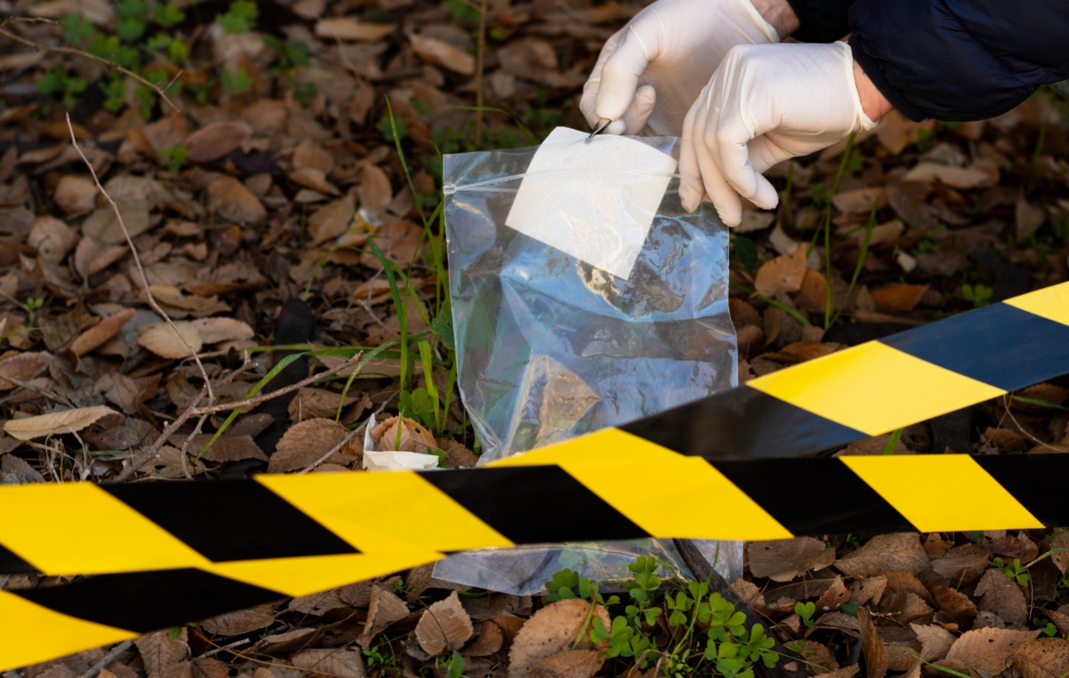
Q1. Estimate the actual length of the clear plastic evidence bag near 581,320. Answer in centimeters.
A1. I make the clear plastic evidence bag near 581,320 about 28.4 cm.

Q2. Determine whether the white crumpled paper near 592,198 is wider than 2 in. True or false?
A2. True

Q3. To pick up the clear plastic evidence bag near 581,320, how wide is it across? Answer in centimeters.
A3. Close to 17.9 cm.

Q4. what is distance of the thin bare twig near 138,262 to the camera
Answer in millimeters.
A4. Depth: 652 mm.

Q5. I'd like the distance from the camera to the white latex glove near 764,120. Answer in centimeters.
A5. Roughly 67.2 cm.

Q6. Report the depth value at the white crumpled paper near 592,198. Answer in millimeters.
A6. Roughly 679 mm.

